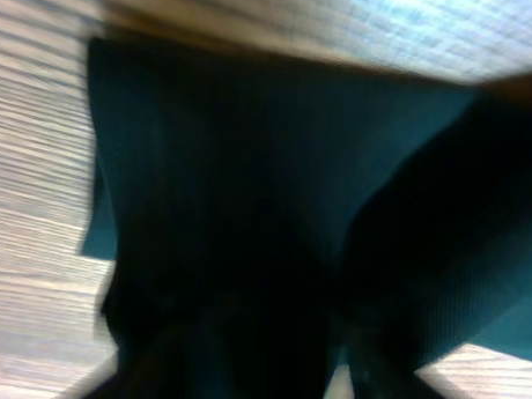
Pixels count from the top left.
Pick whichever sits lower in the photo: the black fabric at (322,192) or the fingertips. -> the fingertips
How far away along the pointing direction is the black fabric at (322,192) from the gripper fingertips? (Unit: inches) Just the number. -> 2.5
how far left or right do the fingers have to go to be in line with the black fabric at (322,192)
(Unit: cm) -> 2.1 right
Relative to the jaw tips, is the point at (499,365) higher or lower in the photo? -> lower
